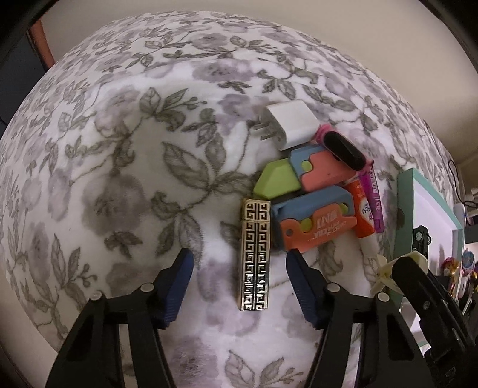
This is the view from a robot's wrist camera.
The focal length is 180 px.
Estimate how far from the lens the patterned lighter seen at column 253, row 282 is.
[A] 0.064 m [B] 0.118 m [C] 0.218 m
[B]
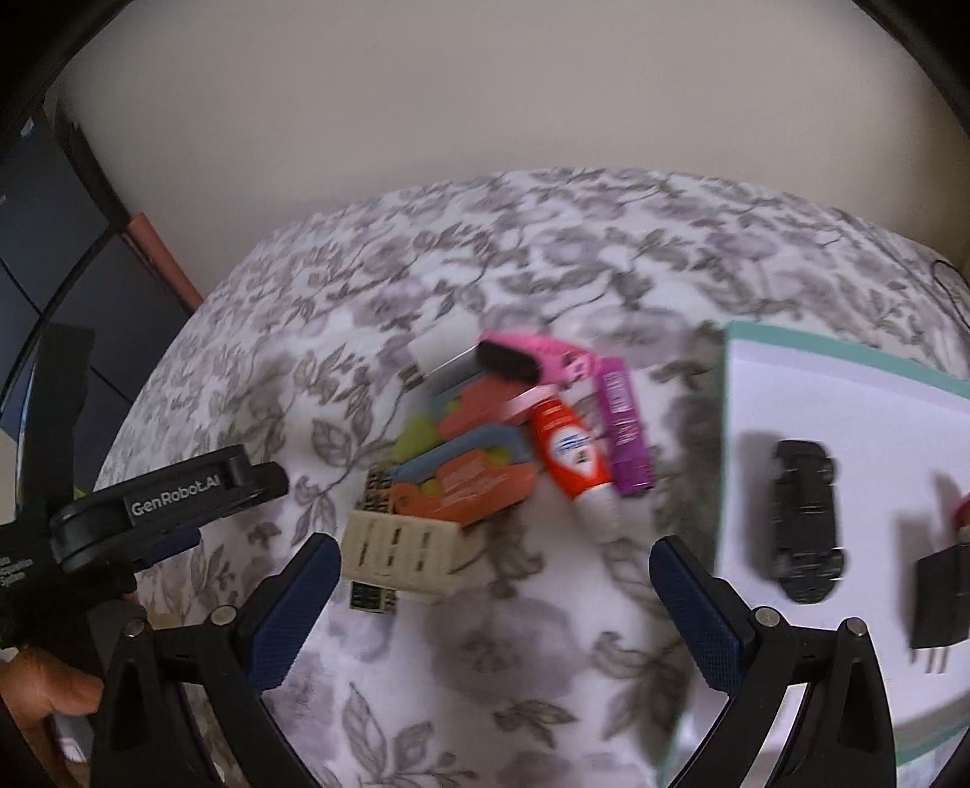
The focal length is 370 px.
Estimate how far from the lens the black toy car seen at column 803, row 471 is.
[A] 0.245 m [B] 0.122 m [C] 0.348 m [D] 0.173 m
[B]
